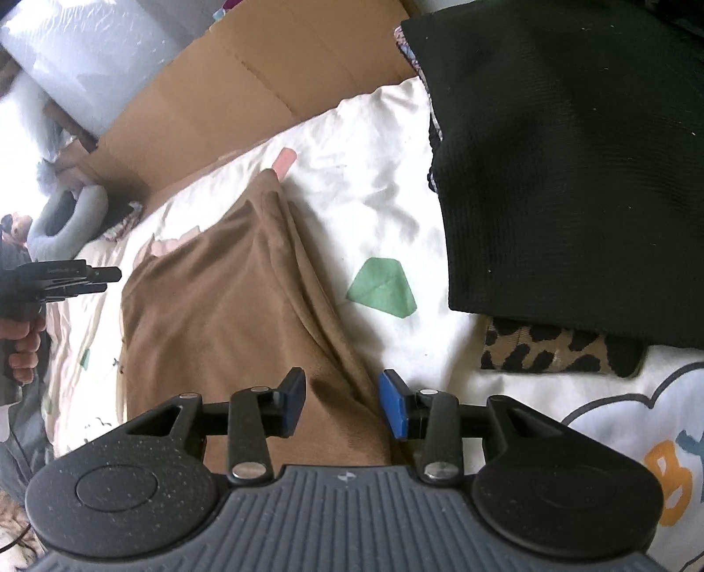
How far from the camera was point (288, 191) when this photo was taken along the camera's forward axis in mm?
338

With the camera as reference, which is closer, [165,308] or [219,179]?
[165,308]

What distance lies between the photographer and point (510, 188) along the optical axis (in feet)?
0.434

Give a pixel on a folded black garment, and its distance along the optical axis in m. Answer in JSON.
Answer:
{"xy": [572, 176], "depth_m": 0.113}

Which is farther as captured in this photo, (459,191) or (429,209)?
(429,209)

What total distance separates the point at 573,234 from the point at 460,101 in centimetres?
8.5

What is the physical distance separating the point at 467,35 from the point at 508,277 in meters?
0.140

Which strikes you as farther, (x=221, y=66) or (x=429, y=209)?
(x=221, y=66)

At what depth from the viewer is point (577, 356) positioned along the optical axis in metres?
0.131

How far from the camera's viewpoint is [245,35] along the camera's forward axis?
311 millimetres

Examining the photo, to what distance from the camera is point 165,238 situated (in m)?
0.457

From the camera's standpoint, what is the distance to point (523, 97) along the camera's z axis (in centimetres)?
11.7

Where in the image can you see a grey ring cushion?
(71, 220)

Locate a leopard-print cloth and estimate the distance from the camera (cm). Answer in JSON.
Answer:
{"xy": [550, 352], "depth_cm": 14.1}

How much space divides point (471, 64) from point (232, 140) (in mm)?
491

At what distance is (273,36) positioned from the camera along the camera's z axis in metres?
0.312

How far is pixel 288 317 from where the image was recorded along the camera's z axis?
0.663 ft

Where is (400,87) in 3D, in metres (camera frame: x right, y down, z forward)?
(0.061, -0.240, 0.325)

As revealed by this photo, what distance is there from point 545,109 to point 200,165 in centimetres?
65.1

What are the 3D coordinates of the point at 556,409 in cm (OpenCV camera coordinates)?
(10.5, 5.8, 13.3)
